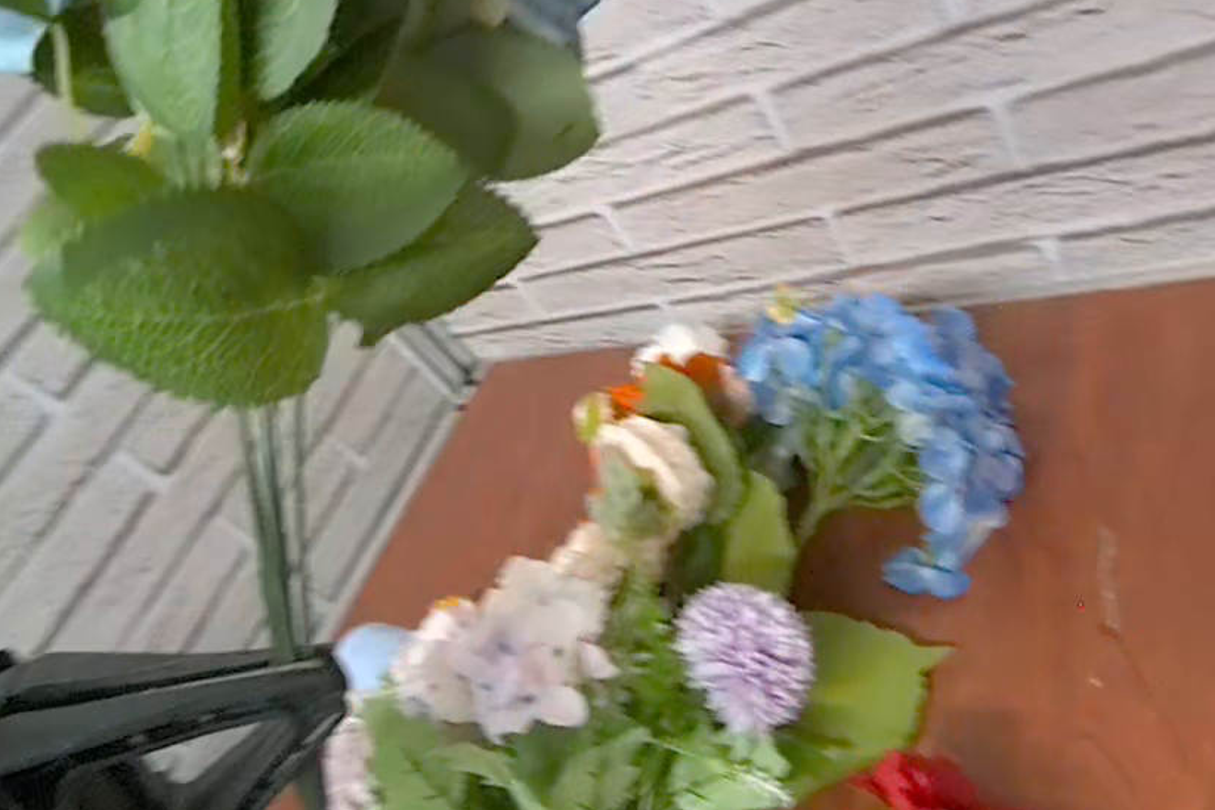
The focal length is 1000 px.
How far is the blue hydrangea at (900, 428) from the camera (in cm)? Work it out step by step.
Physical size: about 14.7 cm
Edge pixels: (833, 298), (969, 561)
Size in the image = sqrt((969 - 833)^2 + (561 - 298)^2) = 296 px
Depth = focal length * physical size / size in the image = 1000 * 14.7 / 296 = 49.7 cm
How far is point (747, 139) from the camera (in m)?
0.648
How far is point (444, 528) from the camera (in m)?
0.835
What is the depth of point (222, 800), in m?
0.269
